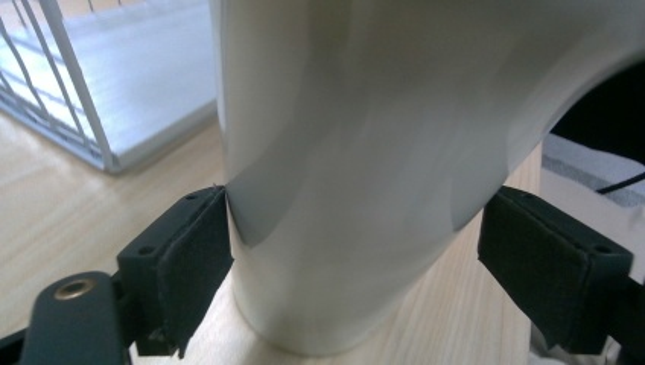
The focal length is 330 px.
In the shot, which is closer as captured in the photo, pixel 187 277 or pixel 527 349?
pixel 187 277

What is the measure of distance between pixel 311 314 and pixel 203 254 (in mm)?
48

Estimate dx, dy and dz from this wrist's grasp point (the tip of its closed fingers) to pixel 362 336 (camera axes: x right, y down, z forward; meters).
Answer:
(0.007, 0.059, 0.026)

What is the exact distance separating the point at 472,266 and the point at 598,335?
4.87 inches

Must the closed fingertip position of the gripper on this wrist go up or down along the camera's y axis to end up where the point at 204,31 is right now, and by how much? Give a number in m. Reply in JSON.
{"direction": "up", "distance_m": 0.139}

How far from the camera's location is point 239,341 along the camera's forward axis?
5.32 inches

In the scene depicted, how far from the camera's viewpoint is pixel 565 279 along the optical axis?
0.215 feet

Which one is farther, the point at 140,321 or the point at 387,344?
the point at 387,344

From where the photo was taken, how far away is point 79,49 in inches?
9.38

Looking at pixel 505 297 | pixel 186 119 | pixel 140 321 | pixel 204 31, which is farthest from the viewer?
pixel 204 31

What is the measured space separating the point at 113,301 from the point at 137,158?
15.2 cm

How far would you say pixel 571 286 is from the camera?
0.06 m

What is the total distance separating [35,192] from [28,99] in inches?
2.66

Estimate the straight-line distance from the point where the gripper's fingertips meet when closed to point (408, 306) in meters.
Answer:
0.08

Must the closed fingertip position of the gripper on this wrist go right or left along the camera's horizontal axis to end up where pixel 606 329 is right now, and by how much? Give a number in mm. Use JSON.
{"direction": "right", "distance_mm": 45}

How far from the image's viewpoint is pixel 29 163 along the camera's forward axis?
176 millimetres

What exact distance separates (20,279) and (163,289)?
0.399 feet

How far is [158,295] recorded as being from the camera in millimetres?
62

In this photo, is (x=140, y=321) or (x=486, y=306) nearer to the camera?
(x=140, y=321)

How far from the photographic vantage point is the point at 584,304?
0.06 metres

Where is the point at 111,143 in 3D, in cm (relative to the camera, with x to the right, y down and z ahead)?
(-11.3, -2.1, 17.7)

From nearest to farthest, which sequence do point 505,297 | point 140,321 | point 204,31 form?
point 140,321, point 505,297, point 204,31

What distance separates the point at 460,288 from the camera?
173 millimetres

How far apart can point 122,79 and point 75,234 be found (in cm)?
11.7

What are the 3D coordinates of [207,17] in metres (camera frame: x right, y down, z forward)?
(-0.107, -0.155, 0.308)

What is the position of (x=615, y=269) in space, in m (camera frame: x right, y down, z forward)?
(0.054, 0.016, 0.060)

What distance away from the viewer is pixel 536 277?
7.4 centimetres
